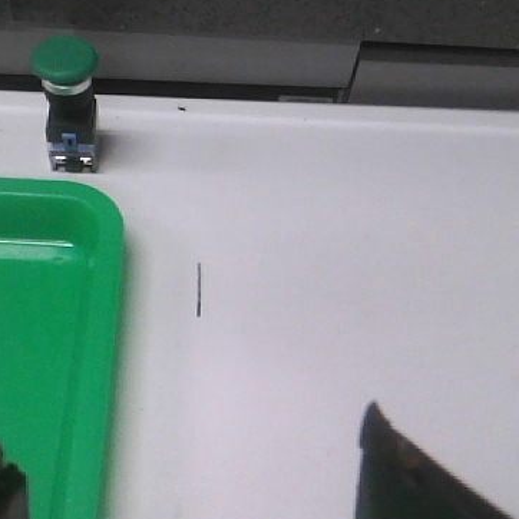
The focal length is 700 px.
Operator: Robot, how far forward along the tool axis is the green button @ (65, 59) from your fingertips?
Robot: The green button @ (65, 59) is 0.319 metres ahead.
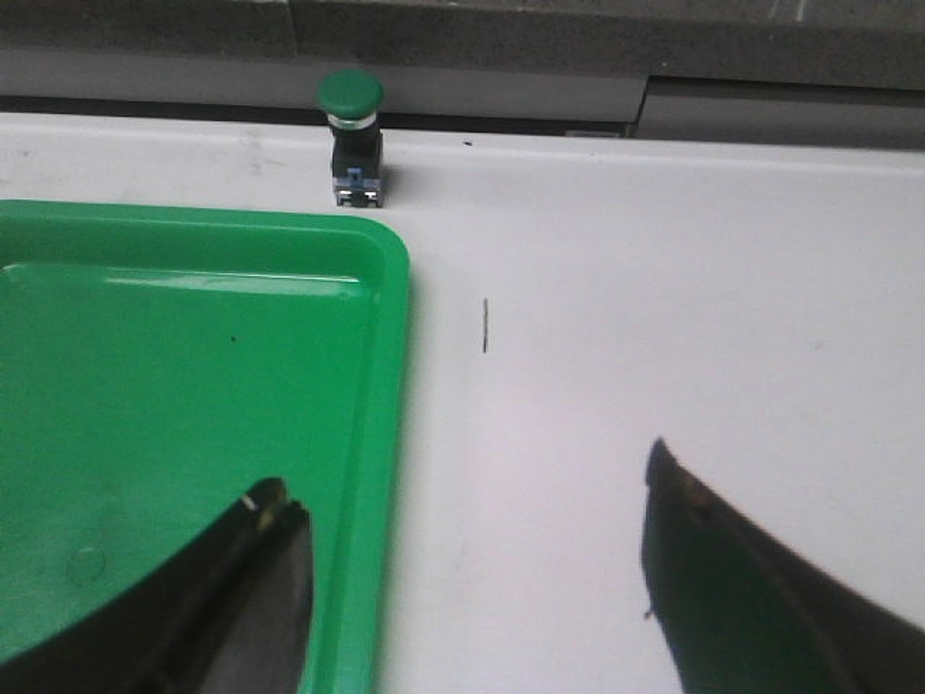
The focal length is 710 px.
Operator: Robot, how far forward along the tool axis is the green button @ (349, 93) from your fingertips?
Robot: The green button @ (349, 93) is 0.320 metres ahead.
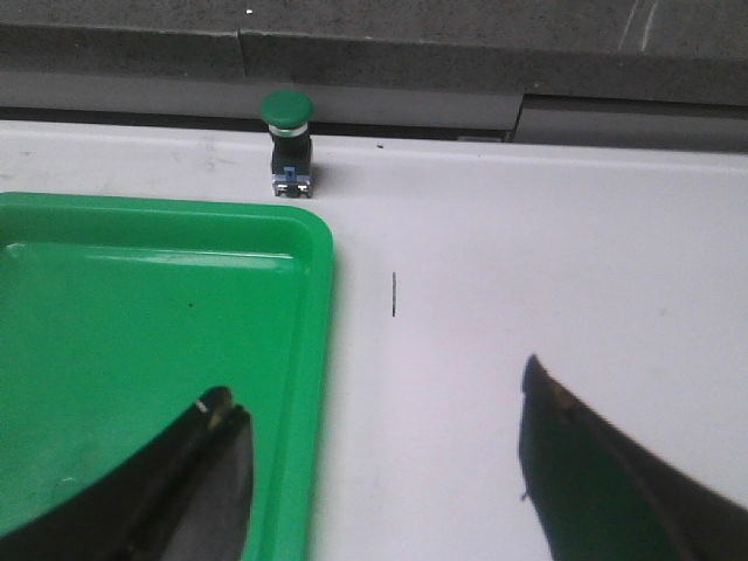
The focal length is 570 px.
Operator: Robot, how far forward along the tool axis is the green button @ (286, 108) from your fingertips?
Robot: The green button @ (286, 108) is 0.320 metres ahead.
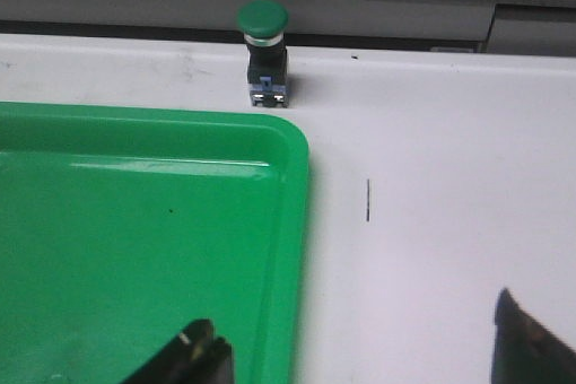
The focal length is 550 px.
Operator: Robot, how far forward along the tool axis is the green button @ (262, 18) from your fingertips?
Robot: The green button @ (262, 18) is 0.319 metres ahead.
